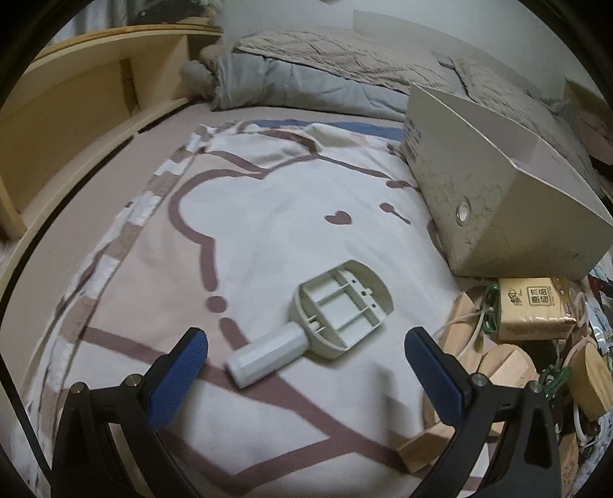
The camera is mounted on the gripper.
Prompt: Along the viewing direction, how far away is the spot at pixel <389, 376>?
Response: 124 mm.

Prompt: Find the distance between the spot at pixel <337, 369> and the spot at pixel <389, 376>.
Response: 33 mm.

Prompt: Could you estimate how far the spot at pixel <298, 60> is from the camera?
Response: 449 mm.

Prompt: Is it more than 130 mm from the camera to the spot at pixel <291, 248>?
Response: Yes.

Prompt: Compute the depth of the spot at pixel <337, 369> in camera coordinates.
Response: 126 mm.

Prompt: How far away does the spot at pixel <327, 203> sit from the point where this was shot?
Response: 229 mm.

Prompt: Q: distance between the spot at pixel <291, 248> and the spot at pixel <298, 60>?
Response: 583 mm.

